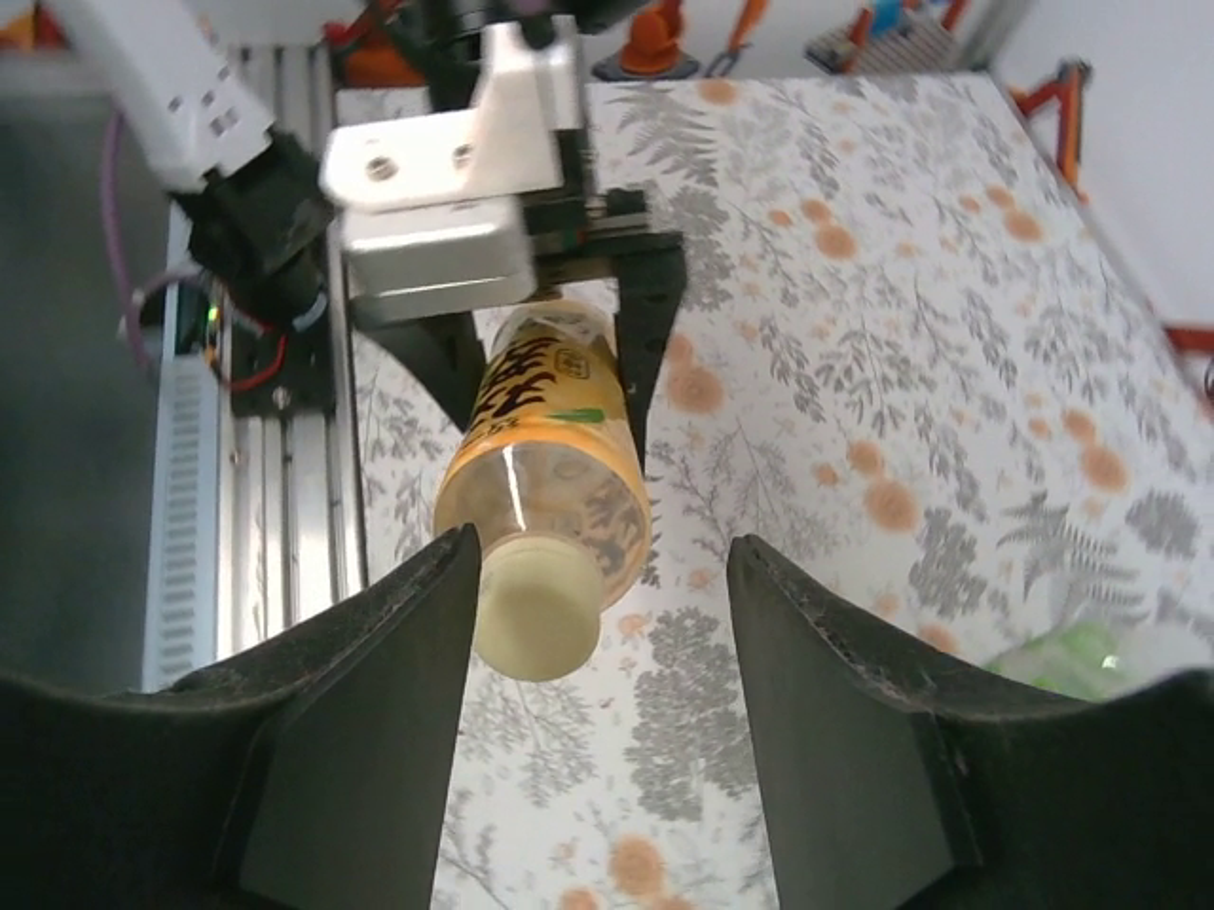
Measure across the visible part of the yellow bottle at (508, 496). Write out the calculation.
True size ≈ 5.7 cm
Opposite edges: (435, 512), (639, 470)
Size in the image = √((639 - 435)² + (512 - 470)²) = 208 px
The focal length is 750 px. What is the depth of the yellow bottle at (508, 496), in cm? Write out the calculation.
Depth = focal length · true size / size in the image = 750 · 5.7 / 208 = 20.6 cm
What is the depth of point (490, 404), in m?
0.226
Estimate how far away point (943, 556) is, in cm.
54.6
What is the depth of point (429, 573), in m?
0.117
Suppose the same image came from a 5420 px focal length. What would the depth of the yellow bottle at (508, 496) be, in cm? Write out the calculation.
Depth = focal length · true size / size in the image = 5420 · 5.7 / 208 = 148.5 cm
